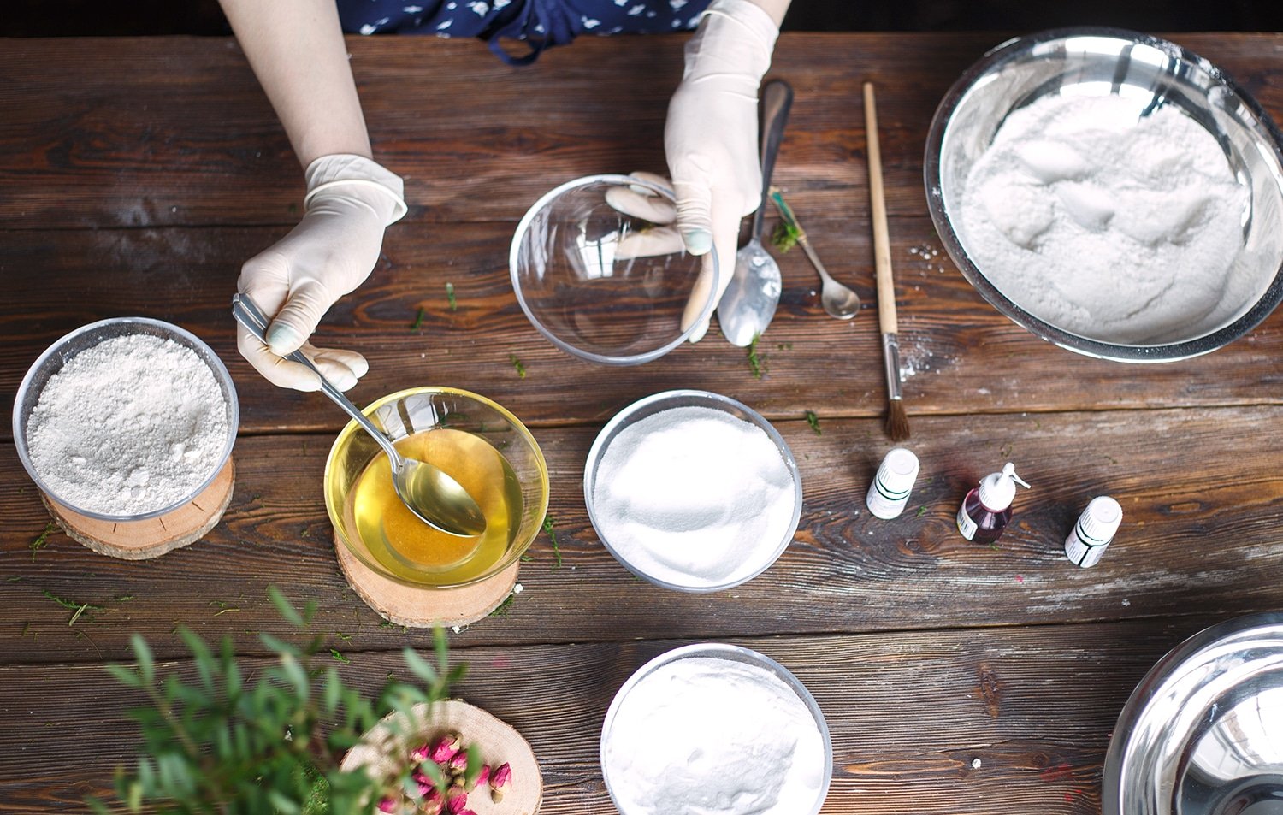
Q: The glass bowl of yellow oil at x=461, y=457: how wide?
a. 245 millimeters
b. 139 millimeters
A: b
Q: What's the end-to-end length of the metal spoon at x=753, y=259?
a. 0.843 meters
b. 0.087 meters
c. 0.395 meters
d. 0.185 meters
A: d
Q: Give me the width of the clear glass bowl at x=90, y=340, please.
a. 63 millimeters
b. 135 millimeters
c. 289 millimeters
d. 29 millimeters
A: b
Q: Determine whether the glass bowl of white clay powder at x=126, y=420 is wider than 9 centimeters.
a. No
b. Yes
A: b
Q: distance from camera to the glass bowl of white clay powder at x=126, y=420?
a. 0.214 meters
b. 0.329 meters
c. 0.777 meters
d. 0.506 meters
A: c
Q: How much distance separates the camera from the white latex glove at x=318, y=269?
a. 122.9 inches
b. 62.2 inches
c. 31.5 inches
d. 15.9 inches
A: c
